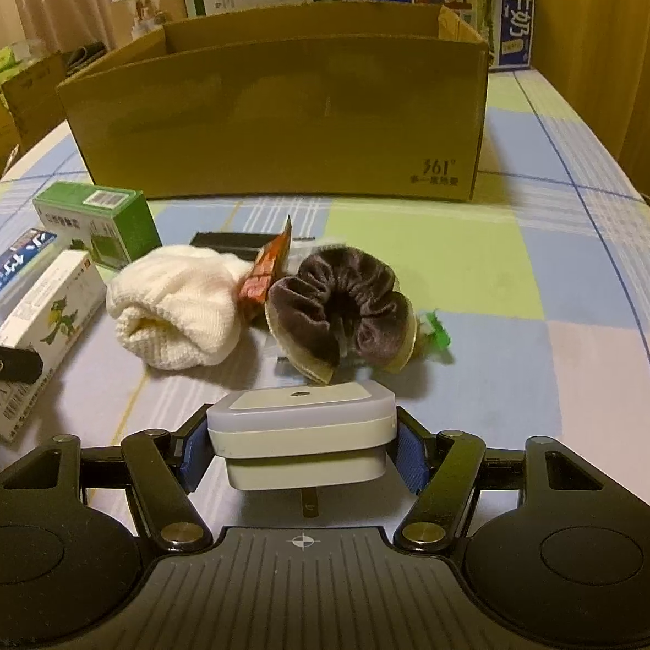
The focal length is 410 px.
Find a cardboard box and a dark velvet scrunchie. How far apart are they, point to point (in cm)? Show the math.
Cardboard box: pixel (323, 97), depth ~ 25.1 cm
Dark velvet scrunchie: pixel (347, 285), depth ~ 17.4 cm
Gap across the image ~ 13.5 cm
Depth gap = 25.1 - 17.4 = 7.7 cm
Distance = sqrt(gap across the image**2 + depth gap**2) = sqrt(13.5**2 + 7.7**2) = 15.5 cm
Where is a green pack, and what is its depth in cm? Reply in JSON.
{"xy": [103, 221], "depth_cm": 24.2}
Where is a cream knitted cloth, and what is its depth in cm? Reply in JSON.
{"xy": [173, 300], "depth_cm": 18.9}
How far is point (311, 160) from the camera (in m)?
0.29
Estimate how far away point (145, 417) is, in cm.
20.0
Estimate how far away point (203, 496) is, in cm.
17.0
